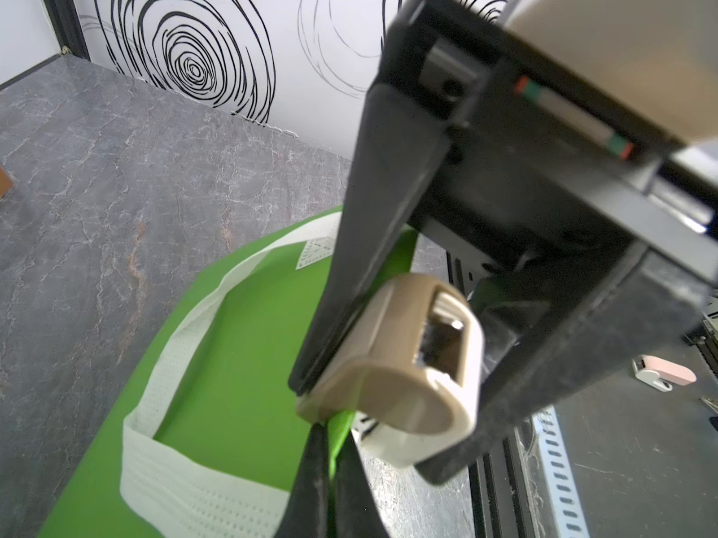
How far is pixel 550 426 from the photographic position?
15.95 inches

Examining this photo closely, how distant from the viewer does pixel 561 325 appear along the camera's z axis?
0.080m

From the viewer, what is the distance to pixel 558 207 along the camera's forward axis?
0.255ft

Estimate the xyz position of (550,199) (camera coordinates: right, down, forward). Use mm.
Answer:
(45, -16, 77)

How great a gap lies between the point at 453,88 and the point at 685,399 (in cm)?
69.7

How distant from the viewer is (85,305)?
28.0cm

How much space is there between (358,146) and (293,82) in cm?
56.1

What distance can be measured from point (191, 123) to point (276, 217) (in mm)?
227

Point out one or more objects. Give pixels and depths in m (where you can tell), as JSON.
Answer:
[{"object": "bag", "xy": [237, 372]}, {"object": "stapler", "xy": [405, 372], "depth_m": 0.064}]

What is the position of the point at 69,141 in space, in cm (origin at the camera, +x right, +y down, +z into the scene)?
(-39.9, -16.5, 37.5)

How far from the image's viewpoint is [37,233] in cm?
29.8

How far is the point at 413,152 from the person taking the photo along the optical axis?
7.4 centimetres

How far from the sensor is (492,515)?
1.060ft

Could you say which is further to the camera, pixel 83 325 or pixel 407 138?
pixel 83 325

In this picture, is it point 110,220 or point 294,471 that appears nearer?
point 294,471

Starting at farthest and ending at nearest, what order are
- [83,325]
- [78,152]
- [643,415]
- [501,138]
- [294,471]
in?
[643,415] → [78,152] → [83,325] → [294,471] → [501,138]

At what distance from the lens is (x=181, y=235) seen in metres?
0.362

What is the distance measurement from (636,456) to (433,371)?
541 millimetres
